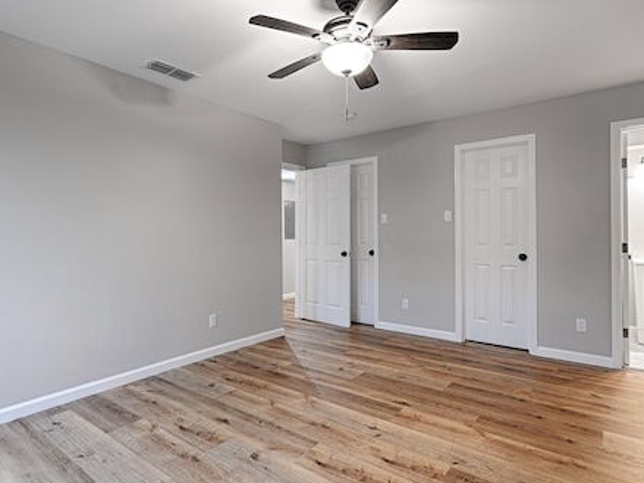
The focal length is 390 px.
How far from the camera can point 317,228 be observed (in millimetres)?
5389

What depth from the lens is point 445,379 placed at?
3.34 meters

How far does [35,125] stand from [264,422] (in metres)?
2.51

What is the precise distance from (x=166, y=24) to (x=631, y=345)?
5.59 meters

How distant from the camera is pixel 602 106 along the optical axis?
377cm

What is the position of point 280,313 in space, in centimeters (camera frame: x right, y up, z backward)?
(-52, -86, -458)

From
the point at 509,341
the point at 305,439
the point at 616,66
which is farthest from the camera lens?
the point at 509,341

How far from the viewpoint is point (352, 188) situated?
5339mm

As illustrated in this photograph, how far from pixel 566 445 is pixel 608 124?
9.33 feet

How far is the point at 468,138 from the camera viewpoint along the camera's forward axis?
4.42 metres

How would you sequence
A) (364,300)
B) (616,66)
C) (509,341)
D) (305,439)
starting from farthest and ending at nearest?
(364,300) > (509,341) > (616,66) > (305,439)

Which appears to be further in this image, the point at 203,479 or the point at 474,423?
the point at 474,423

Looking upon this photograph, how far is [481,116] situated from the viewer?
435 centimetres

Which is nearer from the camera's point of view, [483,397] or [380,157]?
[483,397]

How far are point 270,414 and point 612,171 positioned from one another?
359 cm

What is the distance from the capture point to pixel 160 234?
3.23m

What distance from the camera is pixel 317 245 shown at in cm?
539

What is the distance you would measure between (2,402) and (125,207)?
155cm

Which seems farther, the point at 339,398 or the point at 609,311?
the point at 609,311

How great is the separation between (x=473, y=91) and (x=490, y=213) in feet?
4.47

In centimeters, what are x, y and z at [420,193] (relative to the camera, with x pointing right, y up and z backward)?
(112, 58, -473)

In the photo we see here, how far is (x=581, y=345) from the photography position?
3897 millimetres

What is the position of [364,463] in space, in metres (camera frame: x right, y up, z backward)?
(0.21, -1.17, -2.08)
